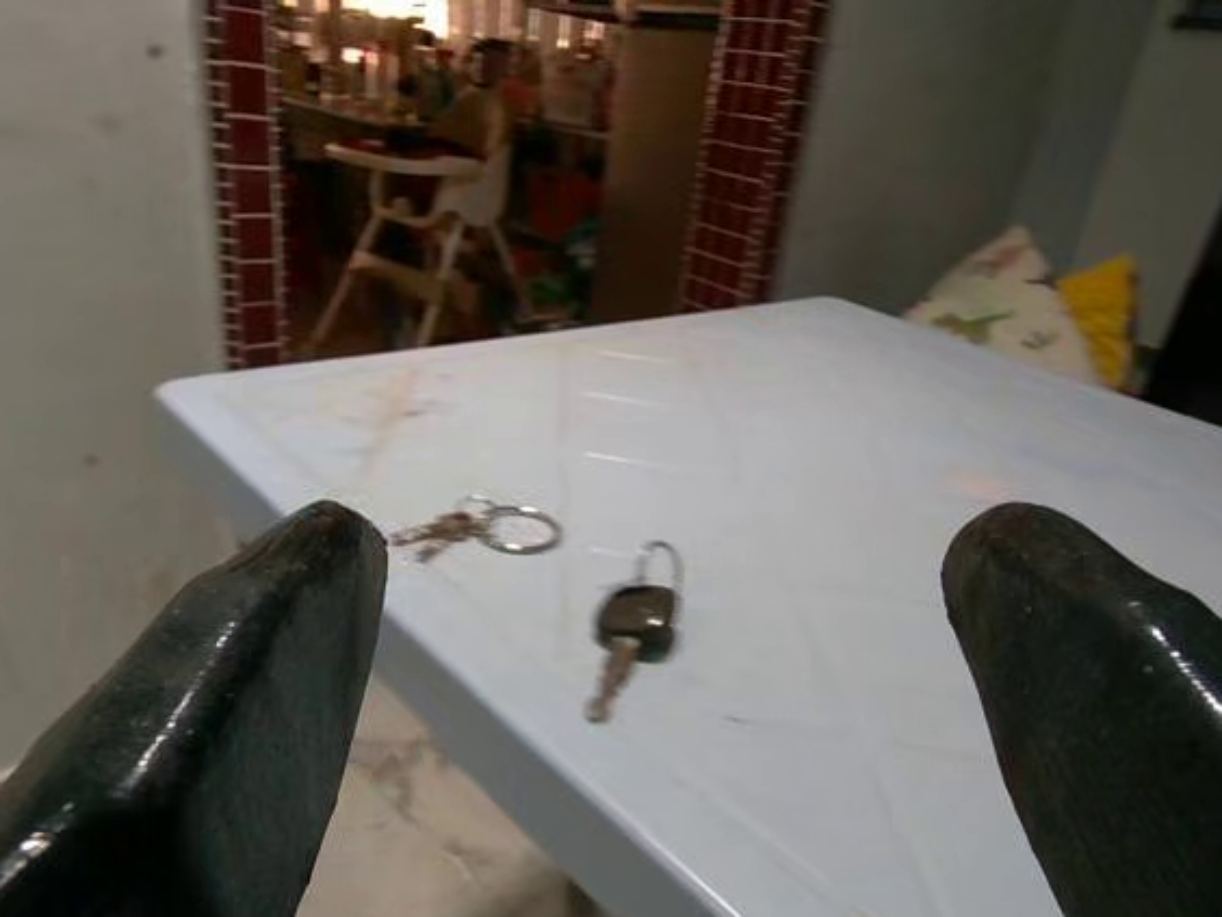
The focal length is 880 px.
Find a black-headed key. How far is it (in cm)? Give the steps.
Location: (638, 618)
Opposite edges: (597, 628), (674, 638)
Span in pixels = sqrt((674 - 597)**2 + (638 - 628)**2) = 78 px
Real span ~ 3.2 cm
Depth = focal length * real span / span in pixels = 880 * 3.2 / 78 = 36.1 cm
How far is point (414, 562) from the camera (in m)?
0.401
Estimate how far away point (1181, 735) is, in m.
0.065
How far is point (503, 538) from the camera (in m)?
0.431
